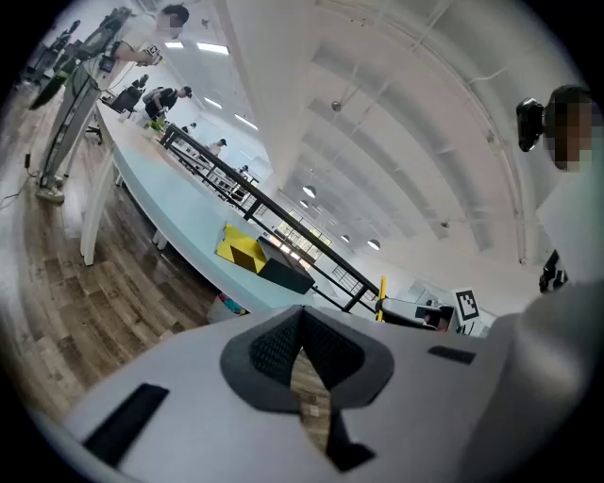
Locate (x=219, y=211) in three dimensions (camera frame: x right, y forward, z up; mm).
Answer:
(-491, 768, 159)

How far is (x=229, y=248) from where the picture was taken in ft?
1.287

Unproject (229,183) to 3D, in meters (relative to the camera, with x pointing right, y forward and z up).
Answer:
(-2.045, 3.620, 1.559)

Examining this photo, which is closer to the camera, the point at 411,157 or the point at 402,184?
the point at 411,157

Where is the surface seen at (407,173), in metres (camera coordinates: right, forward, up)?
(2.565, 2.837, 1.606)

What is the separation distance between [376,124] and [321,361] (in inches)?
142.31

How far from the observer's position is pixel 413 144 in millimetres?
2058

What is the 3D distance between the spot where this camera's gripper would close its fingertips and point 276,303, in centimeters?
33.6

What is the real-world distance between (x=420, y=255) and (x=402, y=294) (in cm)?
155.9

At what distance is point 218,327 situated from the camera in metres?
0.065

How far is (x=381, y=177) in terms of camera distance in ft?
11.497

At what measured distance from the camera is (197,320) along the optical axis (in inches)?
31.61

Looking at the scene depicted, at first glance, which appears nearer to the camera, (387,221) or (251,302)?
(251,302)

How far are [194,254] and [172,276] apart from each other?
993 mm

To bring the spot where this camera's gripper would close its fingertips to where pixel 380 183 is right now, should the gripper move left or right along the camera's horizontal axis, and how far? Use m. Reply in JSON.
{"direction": "right", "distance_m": 2.267}

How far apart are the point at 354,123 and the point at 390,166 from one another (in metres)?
1.395

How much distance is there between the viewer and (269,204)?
1257 mm

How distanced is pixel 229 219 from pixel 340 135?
150.92 inches

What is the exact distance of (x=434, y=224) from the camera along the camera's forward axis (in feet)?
10.690

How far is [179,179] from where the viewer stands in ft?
2.158

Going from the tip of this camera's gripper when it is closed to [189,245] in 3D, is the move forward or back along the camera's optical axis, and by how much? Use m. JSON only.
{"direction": "forward", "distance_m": 0.227}

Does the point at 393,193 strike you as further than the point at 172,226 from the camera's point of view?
Yes

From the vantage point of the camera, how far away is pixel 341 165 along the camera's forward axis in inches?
160.92

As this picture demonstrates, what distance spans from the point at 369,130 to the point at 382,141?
1.232 ft

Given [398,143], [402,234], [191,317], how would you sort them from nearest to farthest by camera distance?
[191,317]
[398,143]
[402,234]

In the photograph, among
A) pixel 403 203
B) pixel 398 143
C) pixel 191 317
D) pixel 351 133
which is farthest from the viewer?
pixel 403 203

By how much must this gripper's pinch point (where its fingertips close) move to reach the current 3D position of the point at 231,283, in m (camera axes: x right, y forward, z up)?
(-0.199, 0.242, -0.068)
